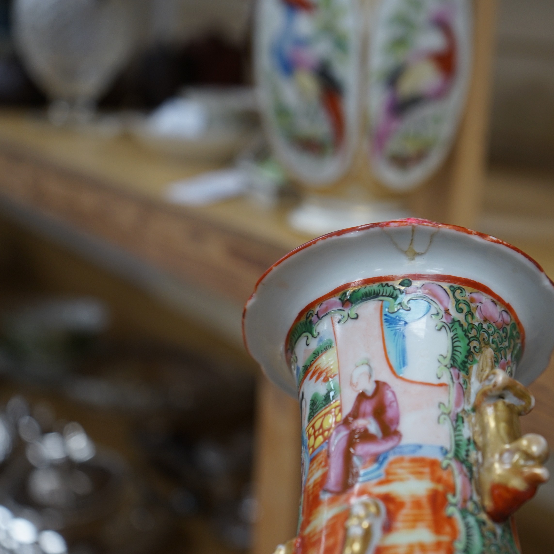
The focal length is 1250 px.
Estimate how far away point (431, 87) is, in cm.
73.5
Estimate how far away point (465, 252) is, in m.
0.433
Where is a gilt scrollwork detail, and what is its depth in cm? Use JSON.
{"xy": [506, 446], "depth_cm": 40.0}
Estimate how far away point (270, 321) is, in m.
0.454
